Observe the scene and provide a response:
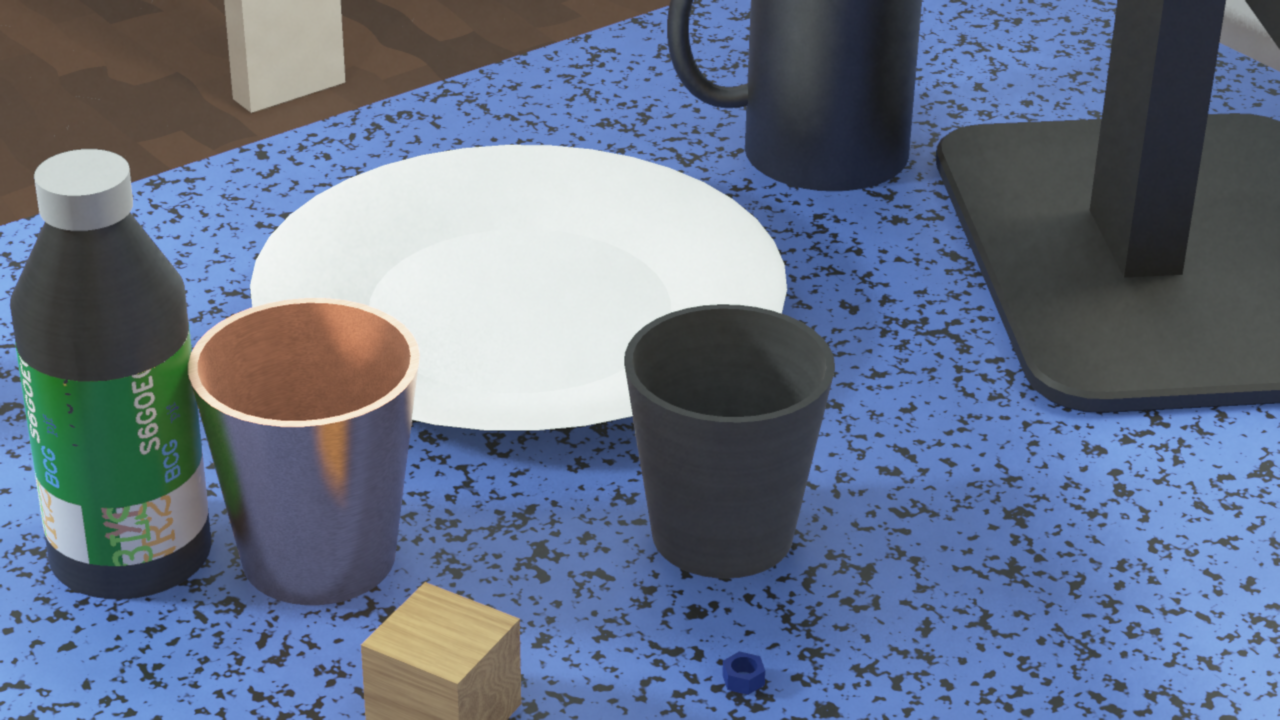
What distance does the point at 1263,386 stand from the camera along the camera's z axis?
3.171ft

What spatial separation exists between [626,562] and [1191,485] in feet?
0.709

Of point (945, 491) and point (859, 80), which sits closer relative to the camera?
point (945, 491)

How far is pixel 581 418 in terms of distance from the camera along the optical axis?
3.041 ft

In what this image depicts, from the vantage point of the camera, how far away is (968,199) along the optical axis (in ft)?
3.548

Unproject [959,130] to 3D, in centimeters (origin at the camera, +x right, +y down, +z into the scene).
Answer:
(14.5, -10.4, 113.3)

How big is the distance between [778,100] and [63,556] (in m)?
0.391

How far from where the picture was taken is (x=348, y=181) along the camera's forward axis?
1.068m

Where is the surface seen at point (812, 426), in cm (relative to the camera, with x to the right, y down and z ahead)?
(5.9, 2.3, 84.9)

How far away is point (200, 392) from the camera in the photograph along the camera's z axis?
0.822 m

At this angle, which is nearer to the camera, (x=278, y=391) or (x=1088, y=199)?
(x=278, y=391)

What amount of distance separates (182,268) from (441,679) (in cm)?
32.7

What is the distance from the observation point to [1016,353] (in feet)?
3.263

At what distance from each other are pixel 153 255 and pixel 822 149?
37.0 cm

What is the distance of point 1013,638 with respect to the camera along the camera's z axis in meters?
0.854

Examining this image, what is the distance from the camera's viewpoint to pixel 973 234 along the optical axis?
1060 millimetres

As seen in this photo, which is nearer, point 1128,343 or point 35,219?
point 1128,343
